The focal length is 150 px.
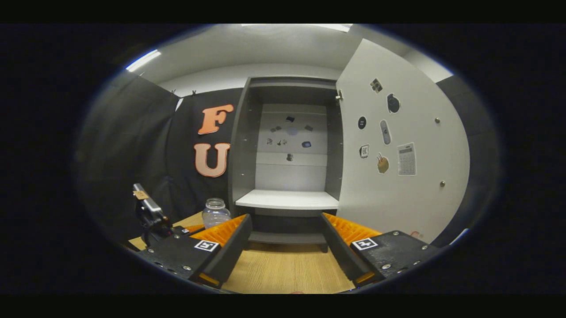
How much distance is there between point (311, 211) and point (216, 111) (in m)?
1.183

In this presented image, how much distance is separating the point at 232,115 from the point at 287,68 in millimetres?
957

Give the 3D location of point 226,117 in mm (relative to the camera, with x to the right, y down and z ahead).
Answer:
(-492, -438, 1074)

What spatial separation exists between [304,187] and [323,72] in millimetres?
1511

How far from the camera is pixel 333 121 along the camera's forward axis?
674 mm

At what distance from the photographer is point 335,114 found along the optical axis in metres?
0.616

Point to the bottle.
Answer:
[216, 213]

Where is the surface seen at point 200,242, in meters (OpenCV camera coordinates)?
(-0.056, 0.060, 0.067)

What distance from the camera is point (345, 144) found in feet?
1.542

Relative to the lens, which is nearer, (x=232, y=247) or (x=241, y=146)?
(x=232, y=247)

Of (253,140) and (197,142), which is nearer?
(253,140)

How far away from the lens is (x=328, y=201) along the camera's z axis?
1.869 feet

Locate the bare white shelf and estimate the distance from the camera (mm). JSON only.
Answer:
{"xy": [287, 199], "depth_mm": 596}

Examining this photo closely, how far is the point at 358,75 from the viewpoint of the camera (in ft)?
0.988

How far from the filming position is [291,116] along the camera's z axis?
846mm

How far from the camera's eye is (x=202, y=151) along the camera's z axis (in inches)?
41.44

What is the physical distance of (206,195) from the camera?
1044 millimetres

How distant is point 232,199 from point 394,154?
51.5 cm
